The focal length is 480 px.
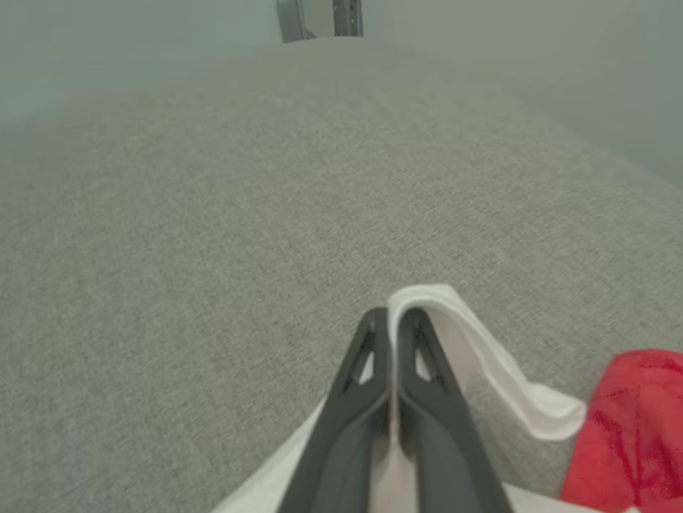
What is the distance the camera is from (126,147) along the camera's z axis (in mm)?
311

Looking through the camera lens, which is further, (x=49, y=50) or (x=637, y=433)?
(x=49, y=50)

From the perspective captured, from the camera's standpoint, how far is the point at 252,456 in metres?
0.153

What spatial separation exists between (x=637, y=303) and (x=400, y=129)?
173 mm

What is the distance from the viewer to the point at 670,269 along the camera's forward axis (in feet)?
0.663

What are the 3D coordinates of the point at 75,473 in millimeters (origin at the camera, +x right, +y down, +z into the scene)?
(-87, 71, 157)

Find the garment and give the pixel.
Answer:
(479, 353)

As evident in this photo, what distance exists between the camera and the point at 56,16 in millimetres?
774

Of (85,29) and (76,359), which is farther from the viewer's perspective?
(85,29)

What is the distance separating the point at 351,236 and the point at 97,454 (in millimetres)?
132

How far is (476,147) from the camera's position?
11.19 inches

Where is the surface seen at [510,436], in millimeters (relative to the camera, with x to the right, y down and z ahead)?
(55, 58, 149)

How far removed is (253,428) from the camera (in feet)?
0.526

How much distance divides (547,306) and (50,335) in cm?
20.4

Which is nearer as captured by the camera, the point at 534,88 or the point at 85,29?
the point at 534,88

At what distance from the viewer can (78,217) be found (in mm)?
261

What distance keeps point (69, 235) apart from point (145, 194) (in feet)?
0.141

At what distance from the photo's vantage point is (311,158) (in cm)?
28.2
